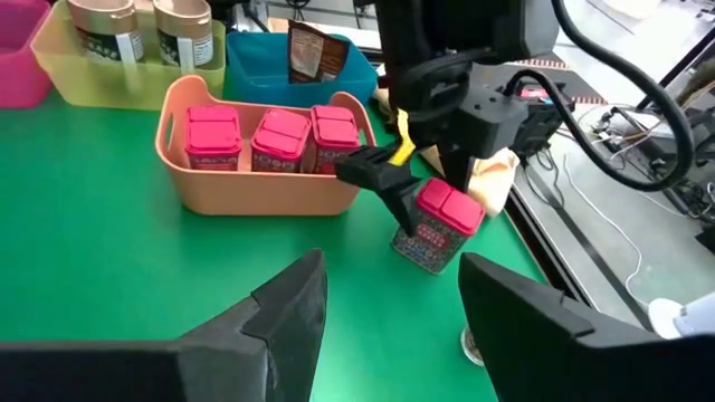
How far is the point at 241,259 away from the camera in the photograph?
0.345 metres

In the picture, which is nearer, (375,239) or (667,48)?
(375,239)

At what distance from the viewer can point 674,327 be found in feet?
5.118

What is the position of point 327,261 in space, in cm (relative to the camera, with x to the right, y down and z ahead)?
(-3.6, 6.0, 36.9)

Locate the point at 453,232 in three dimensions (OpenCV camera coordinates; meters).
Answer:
(0.086, 0.028, 0.346)

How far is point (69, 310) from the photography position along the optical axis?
27.8 cm

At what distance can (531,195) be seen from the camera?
1.975 metres

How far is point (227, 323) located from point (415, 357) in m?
0.300

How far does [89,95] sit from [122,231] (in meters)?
0.189

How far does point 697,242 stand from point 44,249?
2.876m

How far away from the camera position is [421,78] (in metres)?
0.275

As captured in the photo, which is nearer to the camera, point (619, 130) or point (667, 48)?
point (619, 130)

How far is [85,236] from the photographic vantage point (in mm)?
320

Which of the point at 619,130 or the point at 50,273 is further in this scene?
the point at 619,130

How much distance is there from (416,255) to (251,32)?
0.370 m

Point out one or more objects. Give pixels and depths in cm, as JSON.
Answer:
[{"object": "salmon tray", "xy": [263, 184], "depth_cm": 33.6}]

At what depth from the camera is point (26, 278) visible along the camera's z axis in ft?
0.935

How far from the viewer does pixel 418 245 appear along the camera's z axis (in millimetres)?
379
